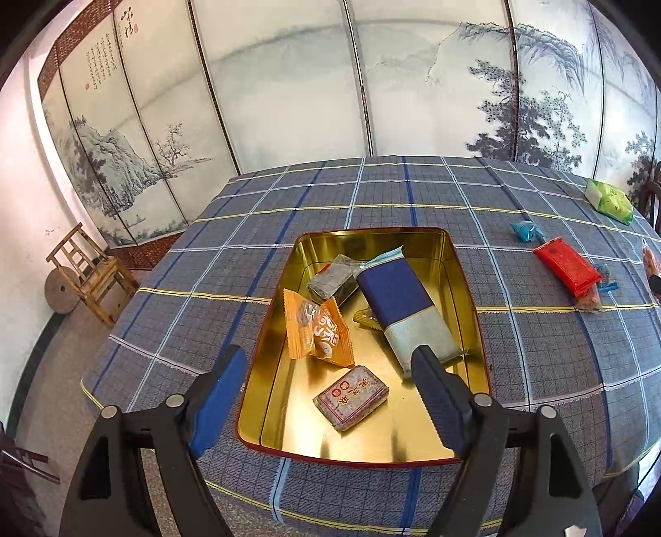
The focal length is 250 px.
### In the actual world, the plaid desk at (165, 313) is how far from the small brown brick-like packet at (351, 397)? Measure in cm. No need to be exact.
30 cm

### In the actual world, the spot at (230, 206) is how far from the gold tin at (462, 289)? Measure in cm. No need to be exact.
51 cm

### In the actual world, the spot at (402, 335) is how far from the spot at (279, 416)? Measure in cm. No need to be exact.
13 cm

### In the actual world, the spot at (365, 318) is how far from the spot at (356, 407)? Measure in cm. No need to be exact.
9 cm

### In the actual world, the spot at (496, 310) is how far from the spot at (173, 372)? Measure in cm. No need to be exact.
37 cm

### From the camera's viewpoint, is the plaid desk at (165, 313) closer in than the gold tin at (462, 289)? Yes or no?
no

